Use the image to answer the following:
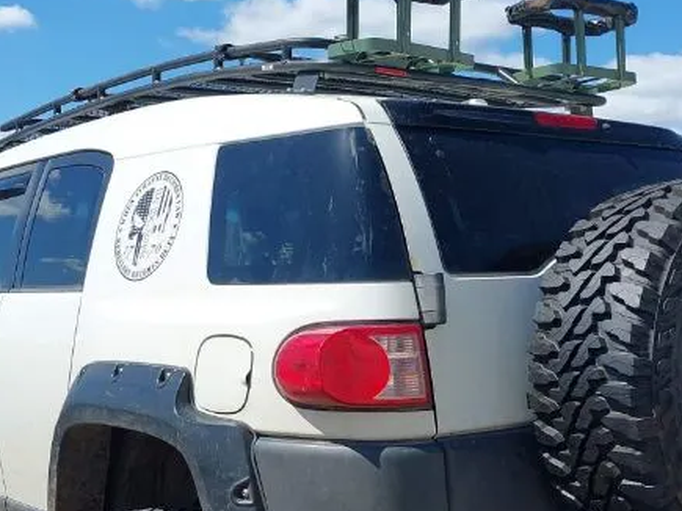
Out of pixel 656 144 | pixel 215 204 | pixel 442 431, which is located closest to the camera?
pixel 442 431

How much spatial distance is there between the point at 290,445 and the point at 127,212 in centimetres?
115

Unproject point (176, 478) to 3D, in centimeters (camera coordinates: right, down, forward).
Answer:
(-50, 67, 323)

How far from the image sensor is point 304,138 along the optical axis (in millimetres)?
2877

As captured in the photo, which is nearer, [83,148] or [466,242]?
[466,242]

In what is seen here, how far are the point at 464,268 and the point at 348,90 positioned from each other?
1427 millimetres

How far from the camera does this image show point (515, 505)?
259 cm

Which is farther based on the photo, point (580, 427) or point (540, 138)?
point (540, 138)

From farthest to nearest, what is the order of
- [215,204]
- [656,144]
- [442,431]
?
[656,144]
[215,204]
[442,431]

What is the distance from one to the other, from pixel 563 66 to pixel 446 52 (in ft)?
2.37

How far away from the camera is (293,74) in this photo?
12.2 feet

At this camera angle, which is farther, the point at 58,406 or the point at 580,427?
the point at 58,406

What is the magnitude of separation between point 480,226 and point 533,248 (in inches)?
7.6

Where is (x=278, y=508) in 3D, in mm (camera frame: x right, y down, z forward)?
(-149, 602, 2539)

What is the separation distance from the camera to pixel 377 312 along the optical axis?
2.53m

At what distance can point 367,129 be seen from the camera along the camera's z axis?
278cm

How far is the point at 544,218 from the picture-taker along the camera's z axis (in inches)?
120

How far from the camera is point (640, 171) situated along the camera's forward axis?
350cm

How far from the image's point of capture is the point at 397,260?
2585mm

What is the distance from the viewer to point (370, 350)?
250 centimetres

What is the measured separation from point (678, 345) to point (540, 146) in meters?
0.85

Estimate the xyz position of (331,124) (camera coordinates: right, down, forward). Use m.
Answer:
(-0.02, -0.34, 2.83)

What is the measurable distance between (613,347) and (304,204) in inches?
33.7
